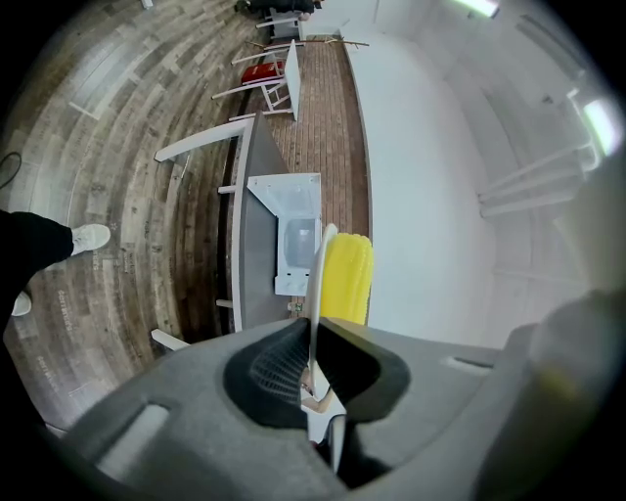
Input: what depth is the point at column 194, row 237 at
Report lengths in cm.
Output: It's 111.3cm away.
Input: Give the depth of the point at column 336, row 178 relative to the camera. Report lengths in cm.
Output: It's about 129.3cm away.
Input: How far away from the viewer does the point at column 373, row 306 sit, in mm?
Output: I'd say 1141mm.
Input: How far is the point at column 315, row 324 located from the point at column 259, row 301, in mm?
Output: I get 611mm.
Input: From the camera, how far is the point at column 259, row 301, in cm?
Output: Depth: 62.8cm.
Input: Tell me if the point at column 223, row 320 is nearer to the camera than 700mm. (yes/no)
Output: No
